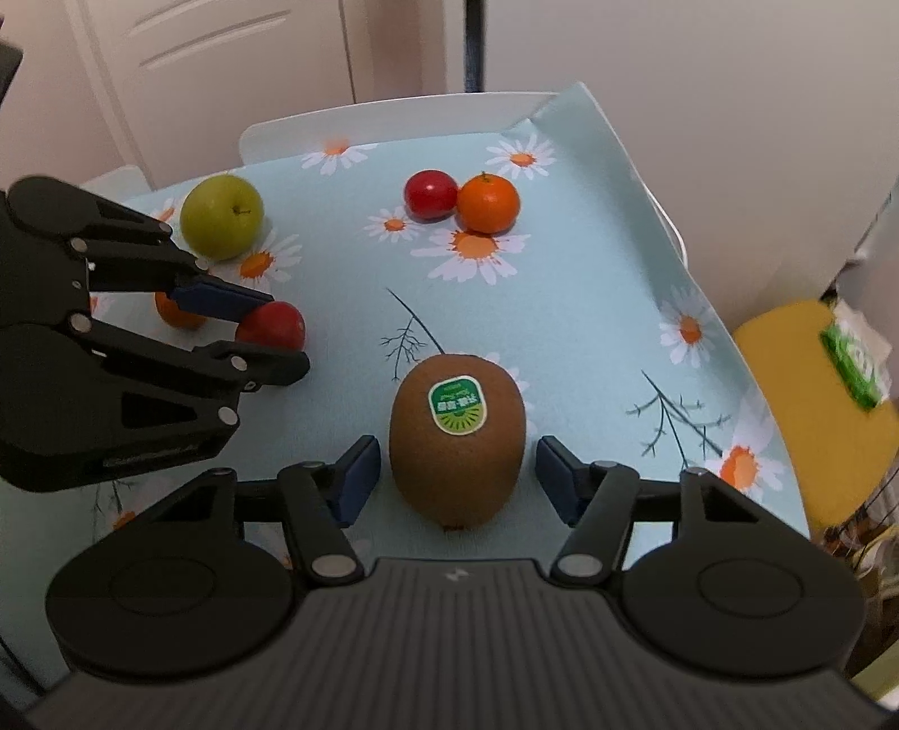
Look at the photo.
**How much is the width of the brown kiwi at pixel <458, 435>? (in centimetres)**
4 centimetres

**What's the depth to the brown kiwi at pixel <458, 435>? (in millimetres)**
118 millimetres

